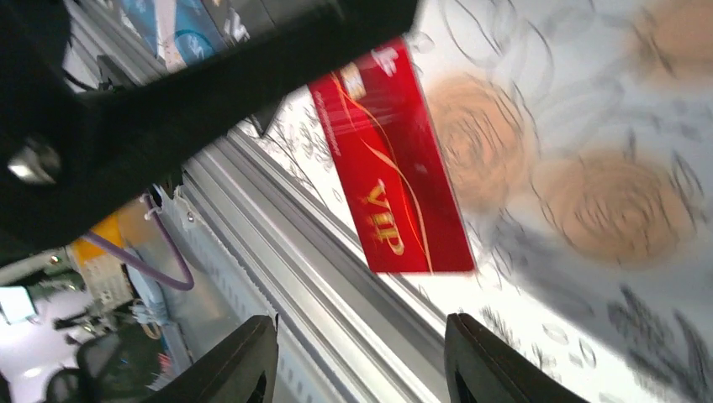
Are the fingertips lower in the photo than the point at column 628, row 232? yes
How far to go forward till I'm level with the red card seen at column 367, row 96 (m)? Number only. 0.061
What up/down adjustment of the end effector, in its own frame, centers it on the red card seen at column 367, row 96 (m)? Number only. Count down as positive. -0.051
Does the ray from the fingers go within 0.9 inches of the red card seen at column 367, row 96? no
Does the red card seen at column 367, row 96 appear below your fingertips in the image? no
